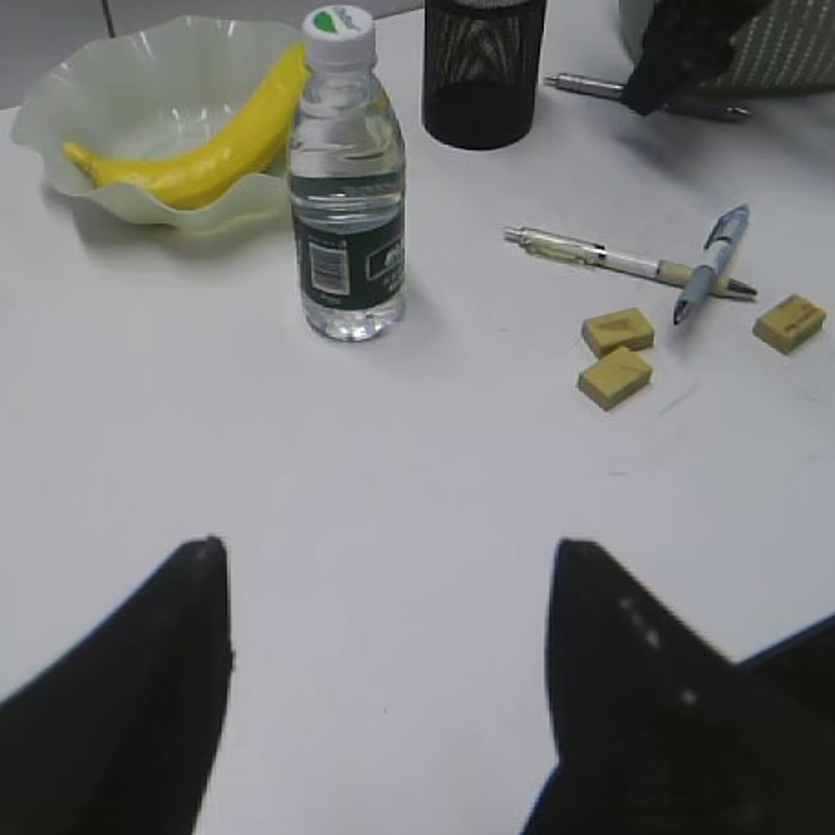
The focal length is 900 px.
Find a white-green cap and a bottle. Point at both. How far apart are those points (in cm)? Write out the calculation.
White-green cap: at (339, 30), depth ≈ 38.3 cm
Bottle: at (348, 180), depth ≈ 41.9 cm
Difference across the image ≈ 5.6 cm
Depth difference = 41.9 − 38.3 = 3.6 cm
Distance = √(difference across the image² + depth difference²) = √(5.6² + 3.6²) = 6.7 cm
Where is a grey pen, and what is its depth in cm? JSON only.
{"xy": [729, 229], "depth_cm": 52.3}
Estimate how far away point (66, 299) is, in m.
0.52
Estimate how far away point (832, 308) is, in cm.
49.9
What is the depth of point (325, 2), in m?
0.72
